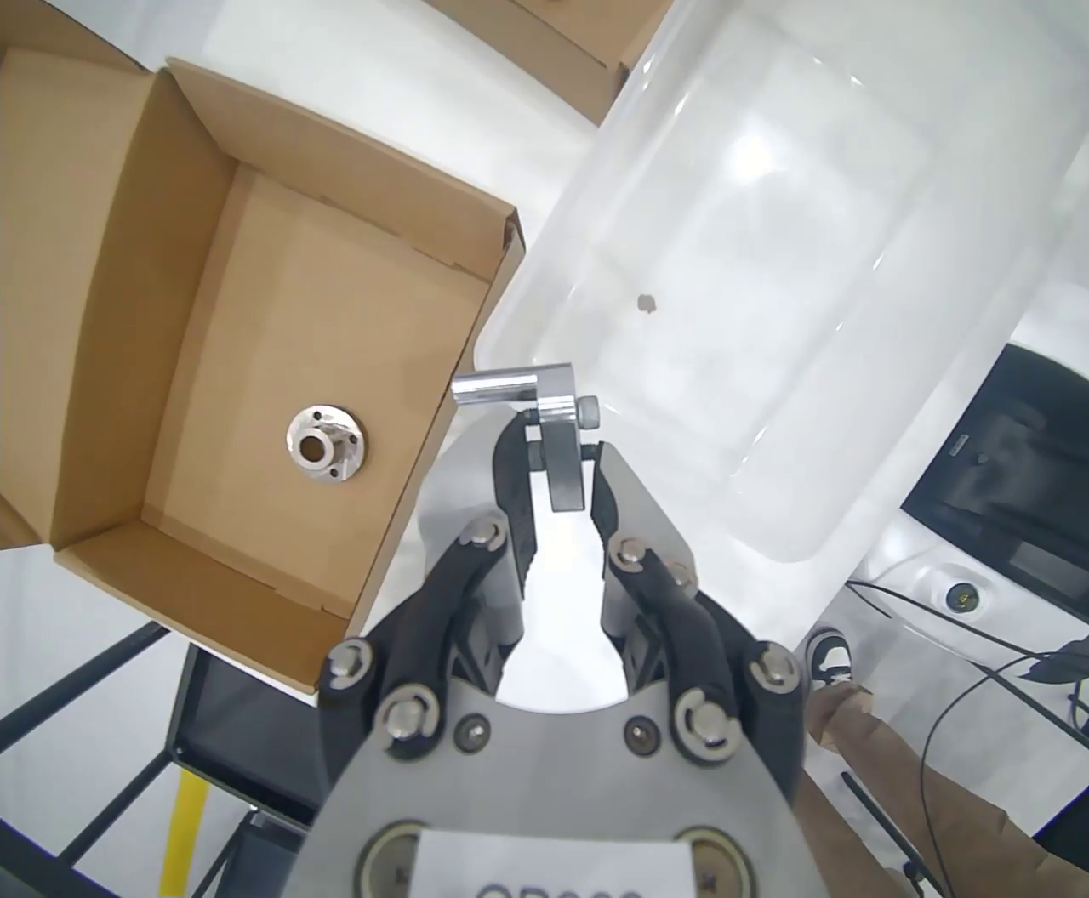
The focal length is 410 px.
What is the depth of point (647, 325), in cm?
27.5
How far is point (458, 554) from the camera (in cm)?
8.5
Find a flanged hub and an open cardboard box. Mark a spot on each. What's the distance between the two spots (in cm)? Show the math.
Flanged hub: at (325, 444), depth ≈ 27.4 cm
Open cardboard box: at (111, 281), depth ≈ 22.4 cm
Gap in the image plane ≈ 14.8 cm
Depth gap = 27.4 - 22.4 = 5.0 cm
Total distance = √(gap in the image plane² + depth gap²) = √(14.8² + 5.0²) = 15.6 cm
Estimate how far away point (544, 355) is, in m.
0.28
